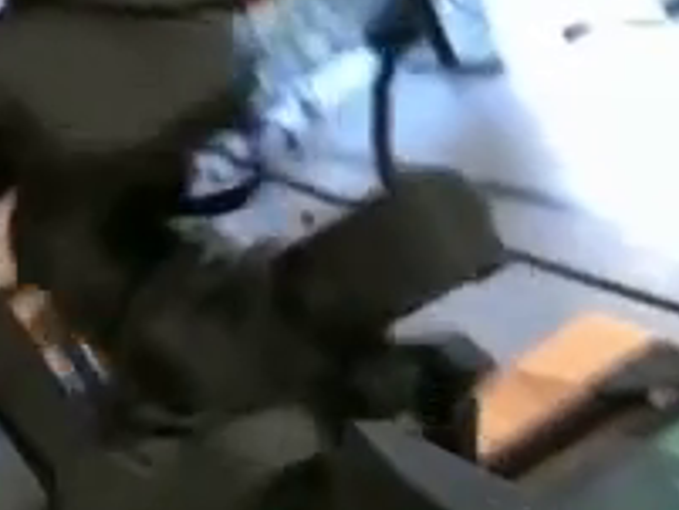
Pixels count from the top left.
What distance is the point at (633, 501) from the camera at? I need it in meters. 0.632m
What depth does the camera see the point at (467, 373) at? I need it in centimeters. 37.6cm
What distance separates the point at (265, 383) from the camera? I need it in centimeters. 32.5cm
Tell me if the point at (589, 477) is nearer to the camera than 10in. No
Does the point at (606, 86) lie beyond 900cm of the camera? No
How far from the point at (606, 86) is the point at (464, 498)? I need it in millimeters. 4112mm
